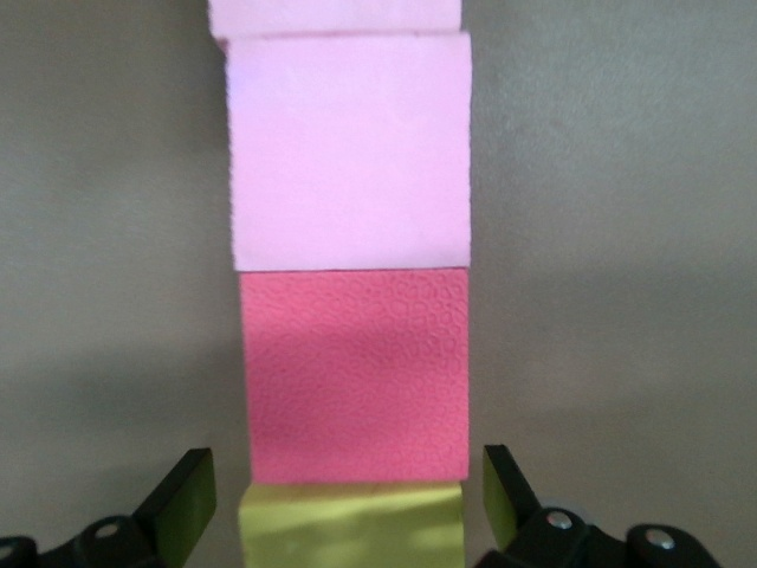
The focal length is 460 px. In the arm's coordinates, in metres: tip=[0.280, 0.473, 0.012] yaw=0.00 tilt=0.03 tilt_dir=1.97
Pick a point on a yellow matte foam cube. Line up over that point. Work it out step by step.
Yellow matte foam cube: at (350, 524)
Spot straight below the gripper: (351, 452)
Offset right in the image ≈ 0.002 m
Offset up in the image ≈ -0.005 m
Image right, in the arm's axes = (cos(yaw), sin(yaw)) = (cos(0.00), sin(0.00)) = (1.000, 0.000)
Image up, in the arm's axes = (-sin(yaw), cos(yaw)) = (0.000, 1.000)
Move = offset right * image right + offset up * image up = 0.002 * (1.000, 0.000) + (-0.005) * (0.000, 1.000) = (0.002, -0.005) m
Target = tip + move = (0.280, 0.473) + (0.002, -0.005) = (0.282, 0.468) m
Distance to move = sqrt(0.002^2 + (-0.005)^2) = 0.005 m
Lined up already (within 0.02 m)? 0.005 < 0.02, so yes
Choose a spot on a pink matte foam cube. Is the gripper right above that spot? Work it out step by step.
Pink matte foam cube: at (350, 150)
Spot straight below the gripper: (351, 452)
Offset right in the image ≈ 0.004 m
Offset up in the image ≈ 0.099 m
Image right, in the arm's axes = (cos(yaw), sin(yaw)) = (cos(0.00), sin(0.00)) = (1.000, 0.000)
Image up, in the arm's axes = (-sin(yaw), cos(yaw)) = (0.000, 1.000)
Move = offset right * image right + offset up * image up = 0.004 * (1.000, 0.000) + 0.099 * (0.000, 1.000) = (0.004, 0.099) m
Target = tip + move = (0.280, 0.473) + (0.004, 0.099) = (0.284, 0.572) m
Distance to move = sqrt(0.004^2 + 0.099^2) = 0.099 m
Lined up (within 0.02 m)? 0.099 >= 0.02, so no
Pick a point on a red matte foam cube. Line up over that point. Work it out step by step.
Red matte foam cube: at (360, 374)
Spot straight below the gripper: (351, 452)
Offset right in the image ≈ 0.006 m
Offset up in the image ≈ 0.039 m
Image right, in the arm's axes = (cos(yaw), sin(yaw)) = (cos(0.00), sin(0.00)) = (1.000, 0.000)
Image up, in the arm's axes = (-sin(yaw), cos(yaw)) = (0.000, 1.000)
Move = offset right * image right + offset up * image up = 0.006 * (1.000, 0.000) + 0.039 * (0.000, 1.000) = (0.006, 0.039) m
Target = tip + move = (0.280, 0.473) + (0.006, 0.039) = (0.286, 0.512) m
Distance to move = sqrt(0.006^2 + 0.039^2) = 0.039 m
Lined up already (within 0.02 m)? 0.039 >= 0.02, so no
